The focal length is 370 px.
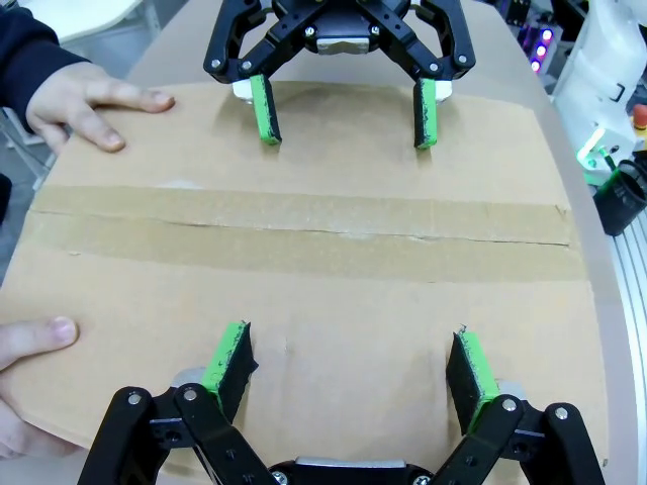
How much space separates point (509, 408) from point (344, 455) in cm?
7.0

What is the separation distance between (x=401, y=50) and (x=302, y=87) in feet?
0.266

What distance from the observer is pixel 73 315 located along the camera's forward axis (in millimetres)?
160

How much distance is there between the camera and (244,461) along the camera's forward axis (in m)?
0.074

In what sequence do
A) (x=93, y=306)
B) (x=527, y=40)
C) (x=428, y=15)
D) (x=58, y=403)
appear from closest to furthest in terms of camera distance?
(x=58, y=403), (x=93, y=306), (x=428, y=15), (x=527, y=40)

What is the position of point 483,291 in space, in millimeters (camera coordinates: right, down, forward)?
(77, 21, 165)

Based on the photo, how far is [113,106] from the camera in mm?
241

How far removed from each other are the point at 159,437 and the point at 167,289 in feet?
0.288

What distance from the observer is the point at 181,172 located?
20.5 cm

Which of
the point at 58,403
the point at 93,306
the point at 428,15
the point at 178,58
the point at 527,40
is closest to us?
the point at 58,403

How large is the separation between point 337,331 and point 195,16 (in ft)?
2.019

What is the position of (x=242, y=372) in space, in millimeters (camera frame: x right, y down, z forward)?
(-31, 47, 131)

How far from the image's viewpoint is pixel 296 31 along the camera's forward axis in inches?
7.42

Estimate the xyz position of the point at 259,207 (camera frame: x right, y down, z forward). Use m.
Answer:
(-0.034, -0.021, 0.190)

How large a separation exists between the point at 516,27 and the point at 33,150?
2572 millimetres

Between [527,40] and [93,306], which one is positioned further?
[527,40]

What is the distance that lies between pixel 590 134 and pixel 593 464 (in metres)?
0.597

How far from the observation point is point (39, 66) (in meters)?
0.221

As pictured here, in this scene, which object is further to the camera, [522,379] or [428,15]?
[428,15]

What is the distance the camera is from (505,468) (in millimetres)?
124

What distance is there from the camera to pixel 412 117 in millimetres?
225

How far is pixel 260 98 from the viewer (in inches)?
7.63
